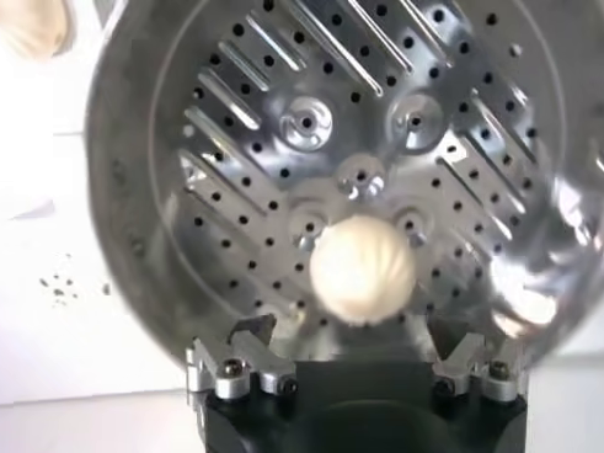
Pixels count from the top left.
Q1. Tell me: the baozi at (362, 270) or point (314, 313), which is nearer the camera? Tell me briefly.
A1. The baozi at (362, 270), it seems.

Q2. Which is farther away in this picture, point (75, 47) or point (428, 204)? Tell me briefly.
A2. Farther: point (75, 47)

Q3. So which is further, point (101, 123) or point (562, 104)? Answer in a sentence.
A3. It would be point (562, 104).

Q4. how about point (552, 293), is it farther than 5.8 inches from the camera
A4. Yes

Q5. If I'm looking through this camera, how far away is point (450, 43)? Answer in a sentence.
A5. It's about 9.7 inches away.

